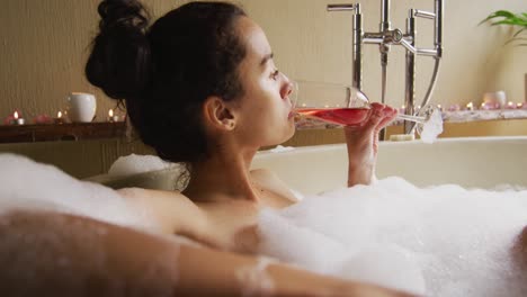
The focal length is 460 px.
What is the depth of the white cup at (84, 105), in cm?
168.8
